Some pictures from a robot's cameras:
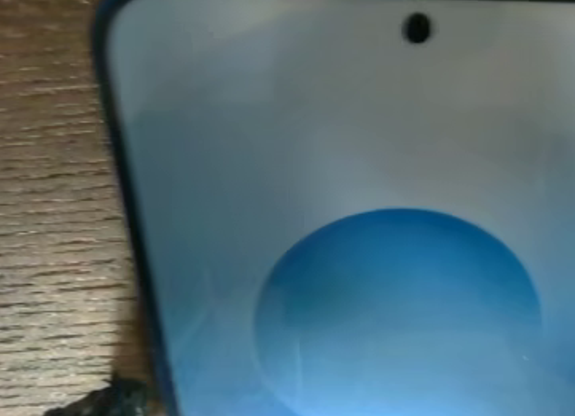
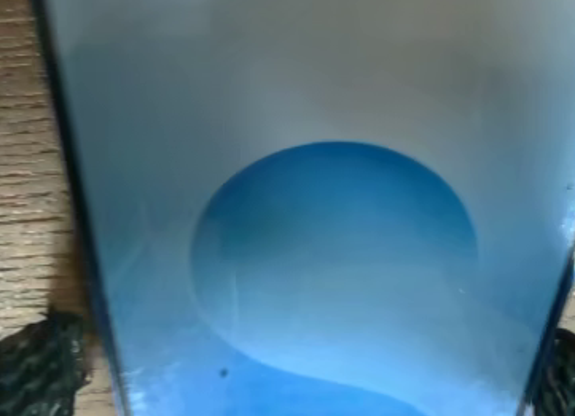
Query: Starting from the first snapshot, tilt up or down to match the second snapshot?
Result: down
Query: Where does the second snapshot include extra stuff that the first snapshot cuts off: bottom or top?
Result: bottom
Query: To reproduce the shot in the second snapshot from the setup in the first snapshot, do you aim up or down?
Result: down
